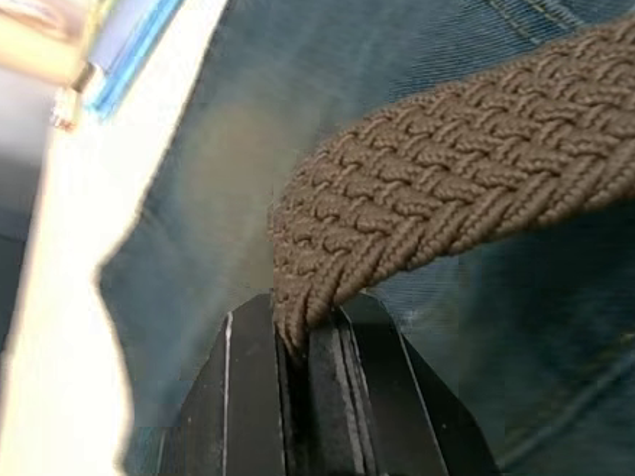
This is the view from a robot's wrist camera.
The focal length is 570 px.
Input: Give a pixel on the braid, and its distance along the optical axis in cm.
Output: (505,164), 7.1 centimetres
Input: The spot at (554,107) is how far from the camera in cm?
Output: 7.3
